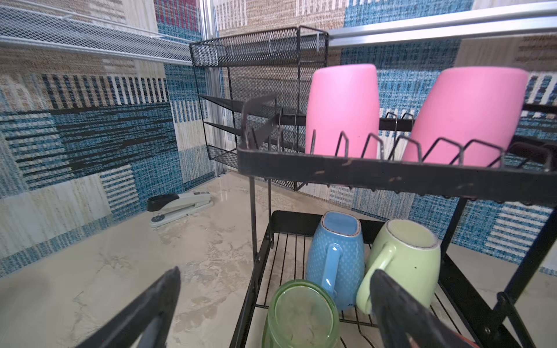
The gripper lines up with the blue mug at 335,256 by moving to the right.
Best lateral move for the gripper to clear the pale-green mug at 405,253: left.
